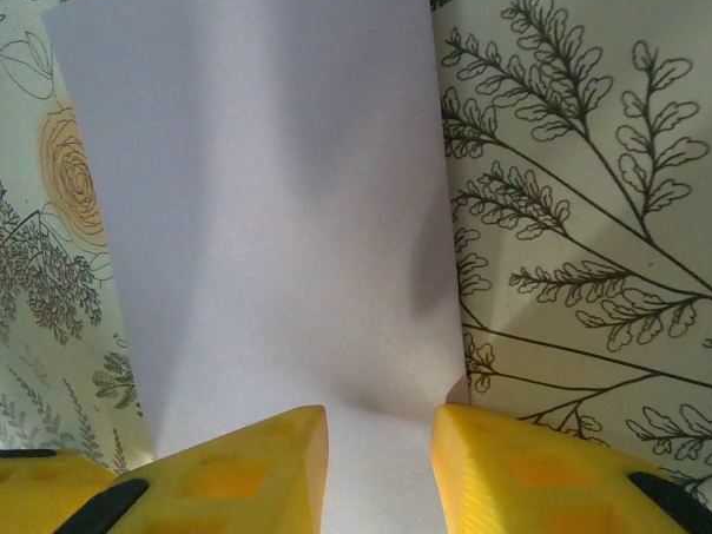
- The paper located at (257, 110), relative to the gripper: left side or right side?
- Left
- From the camera, how far is the paper located at (257, 110)?
- 91 mm
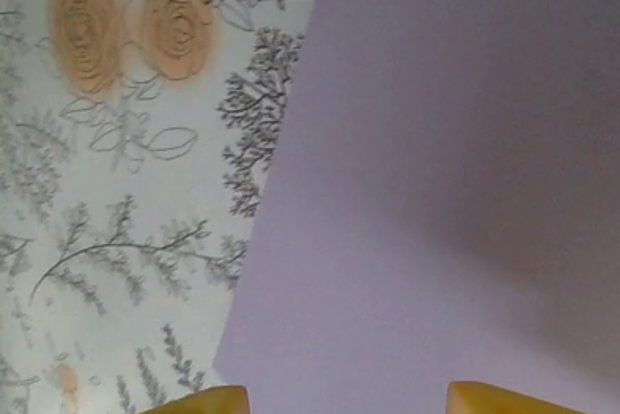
- The lilac paper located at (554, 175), relative to the gripper: left side or right side?
- Right
- From the camera, how far is the lilac paper?
- 109 mm
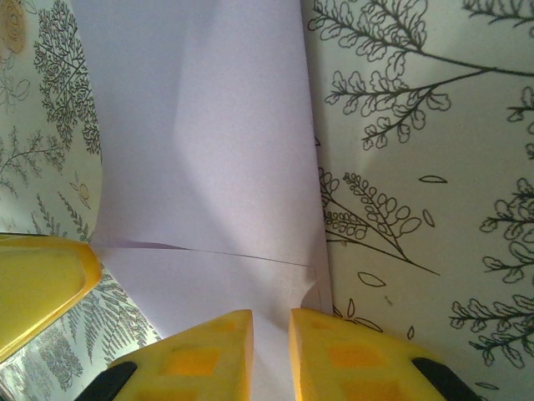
- The paper located at (421, 85), relative to the gripper: left side or right side?
- Right
- From the camera, how far is the paper located at (421, 85)?
- 62 mm
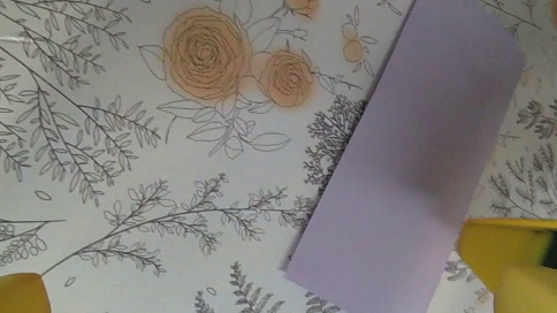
- The lilac paper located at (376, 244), relative to the gripper: left side or right side?
- Right
- From the camera, how far is the lilac paper?
- 236 mm
